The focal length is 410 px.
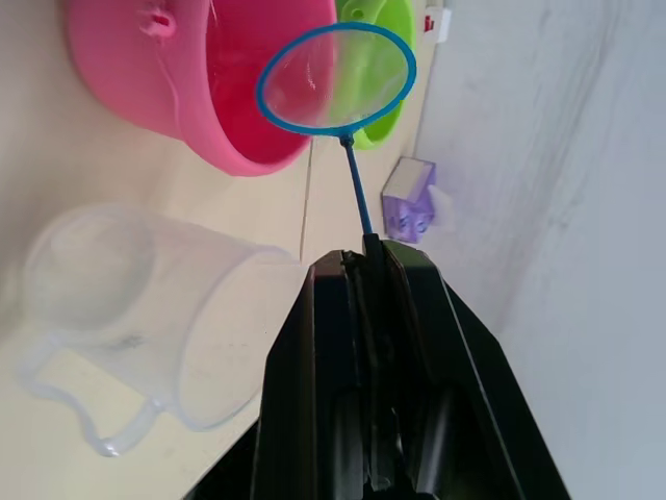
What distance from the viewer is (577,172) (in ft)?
2.178

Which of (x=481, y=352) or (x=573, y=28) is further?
(x=573, y=28)

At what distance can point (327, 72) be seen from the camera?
0.187 metres

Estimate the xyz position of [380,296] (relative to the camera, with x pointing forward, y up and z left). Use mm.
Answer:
(75, -9, -9)

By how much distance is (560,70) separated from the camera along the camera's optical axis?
24.81 inches

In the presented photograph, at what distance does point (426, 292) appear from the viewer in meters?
0.067

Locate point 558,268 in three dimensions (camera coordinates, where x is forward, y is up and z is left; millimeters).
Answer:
(728, -39, -405)

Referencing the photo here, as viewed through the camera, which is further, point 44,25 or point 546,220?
point 546,220

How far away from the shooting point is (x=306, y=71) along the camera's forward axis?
0.604 feet

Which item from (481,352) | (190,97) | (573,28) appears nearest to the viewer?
(481,352)

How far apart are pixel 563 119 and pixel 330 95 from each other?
24.00 inches

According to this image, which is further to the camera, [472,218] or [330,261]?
[472,218]

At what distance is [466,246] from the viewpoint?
795 mm

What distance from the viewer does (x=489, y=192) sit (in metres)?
0.744

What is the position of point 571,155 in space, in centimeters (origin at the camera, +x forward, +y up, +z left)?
(66.0, 14.9, -39.0)

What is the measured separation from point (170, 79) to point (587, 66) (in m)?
0.669

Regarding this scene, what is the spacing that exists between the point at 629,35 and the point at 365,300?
72.1 centimetres

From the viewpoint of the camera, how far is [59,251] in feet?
0.665

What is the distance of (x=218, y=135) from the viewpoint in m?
0.169

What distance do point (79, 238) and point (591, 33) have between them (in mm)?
714

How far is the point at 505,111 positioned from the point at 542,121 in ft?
0.203

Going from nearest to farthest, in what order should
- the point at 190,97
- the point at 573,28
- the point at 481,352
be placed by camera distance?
1. the point at 481,352
2. the point at 190,97
3. the point at 573,28

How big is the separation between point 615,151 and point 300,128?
64.6 cm
